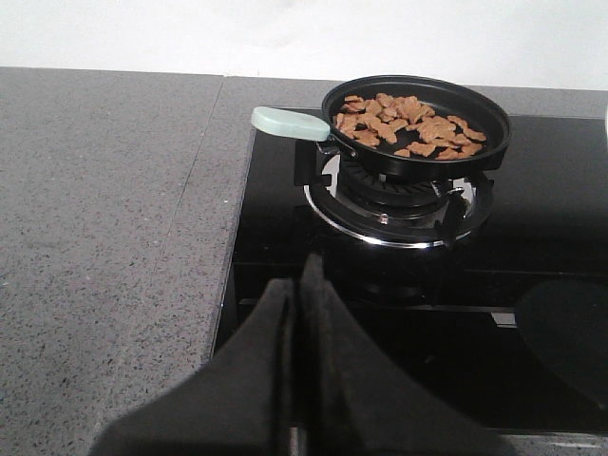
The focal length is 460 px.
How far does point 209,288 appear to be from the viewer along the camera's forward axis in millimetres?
363

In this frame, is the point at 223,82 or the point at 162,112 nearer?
the point at 162,112

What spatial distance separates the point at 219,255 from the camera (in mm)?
392

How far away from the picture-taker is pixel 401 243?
1.294 feet

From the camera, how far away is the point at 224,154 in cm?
51.6

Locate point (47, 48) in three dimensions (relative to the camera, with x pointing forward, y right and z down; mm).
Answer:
(661, -362, -222)

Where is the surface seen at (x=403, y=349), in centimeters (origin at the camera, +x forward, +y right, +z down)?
(32.1, 6.7, 9.8)

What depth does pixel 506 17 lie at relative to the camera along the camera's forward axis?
627mm

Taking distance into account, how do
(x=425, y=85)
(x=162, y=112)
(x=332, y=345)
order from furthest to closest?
(x=162, y=112), (x=425, y=85), (x=332, y=345)

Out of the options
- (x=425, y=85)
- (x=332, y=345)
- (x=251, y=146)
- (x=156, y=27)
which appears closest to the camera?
(x=332, y=345)

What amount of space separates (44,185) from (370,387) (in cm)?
47.5

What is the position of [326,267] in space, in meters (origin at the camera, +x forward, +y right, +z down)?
(0.378, 0.017, 0.049)

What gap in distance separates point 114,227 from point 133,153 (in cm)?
12.5

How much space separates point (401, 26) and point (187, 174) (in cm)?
36.3

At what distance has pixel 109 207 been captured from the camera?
438 millimetres

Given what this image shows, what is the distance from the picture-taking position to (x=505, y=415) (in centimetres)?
28.6

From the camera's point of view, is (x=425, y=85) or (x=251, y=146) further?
(x=251, y=146)

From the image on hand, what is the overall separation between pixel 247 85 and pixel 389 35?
208mm

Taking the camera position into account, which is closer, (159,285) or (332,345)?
(332,345)

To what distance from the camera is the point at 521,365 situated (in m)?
0.314

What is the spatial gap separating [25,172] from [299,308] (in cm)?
46.5

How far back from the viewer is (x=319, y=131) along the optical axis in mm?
346

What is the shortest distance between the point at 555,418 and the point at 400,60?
50.8 cm
